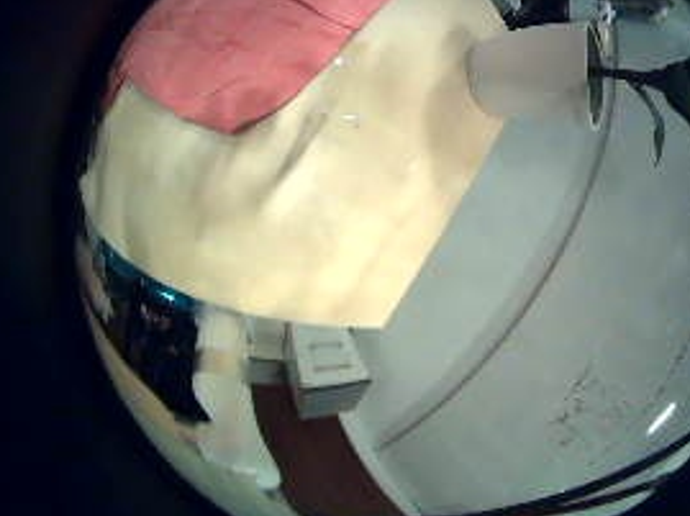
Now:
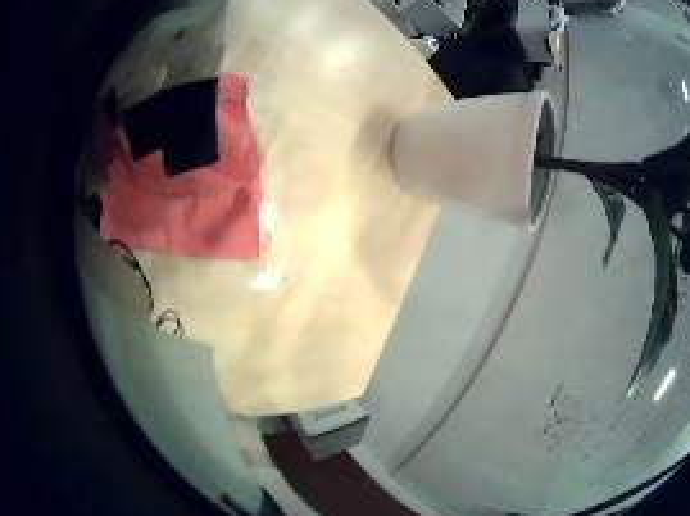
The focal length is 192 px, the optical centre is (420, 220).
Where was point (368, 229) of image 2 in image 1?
[438, 114]
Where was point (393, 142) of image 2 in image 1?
[469, 57]
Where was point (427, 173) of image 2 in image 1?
[499, 66]
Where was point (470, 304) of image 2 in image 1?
[506, 265]
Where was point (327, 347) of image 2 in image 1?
[368, 234]
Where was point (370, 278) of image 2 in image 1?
[430, 167]
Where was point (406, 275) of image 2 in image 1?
[460, 185]
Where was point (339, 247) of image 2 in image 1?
[412, 118]
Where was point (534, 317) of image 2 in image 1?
[572, 285]
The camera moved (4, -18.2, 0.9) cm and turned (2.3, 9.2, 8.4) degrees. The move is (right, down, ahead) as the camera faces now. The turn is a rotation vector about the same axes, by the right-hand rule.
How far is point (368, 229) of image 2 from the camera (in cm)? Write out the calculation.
Same point in image 1: (438, 114)
Lens distortion: too large to triangulate
Depth ≈ 30.1 cm
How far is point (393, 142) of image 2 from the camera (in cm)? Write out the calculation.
Same point in image 1: (469, 57)
Lens distortion: too large to triangulate
Depth ≈ 28.7 cm
